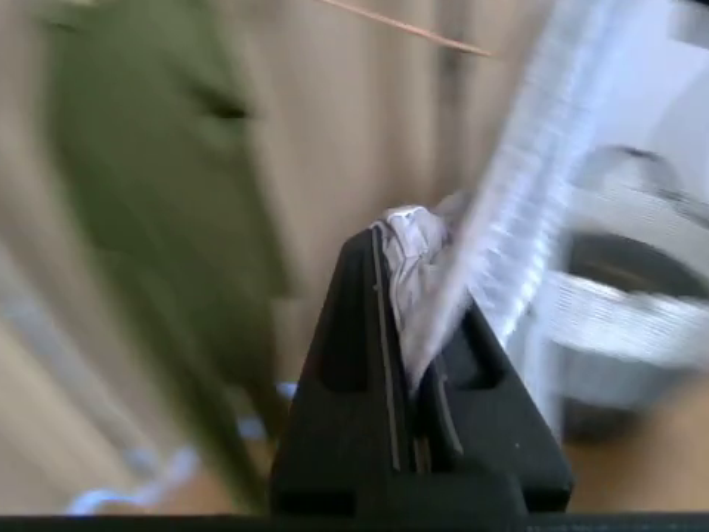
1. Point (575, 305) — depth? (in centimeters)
80.5
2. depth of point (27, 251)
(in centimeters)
65.6
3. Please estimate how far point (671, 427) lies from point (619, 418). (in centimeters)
18.6
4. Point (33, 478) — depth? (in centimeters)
87.7
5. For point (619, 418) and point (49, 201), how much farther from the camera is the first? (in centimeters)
30.2
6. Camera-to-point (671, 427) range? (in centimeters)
105.6
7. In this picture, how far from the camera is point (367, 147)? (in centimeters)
93.2
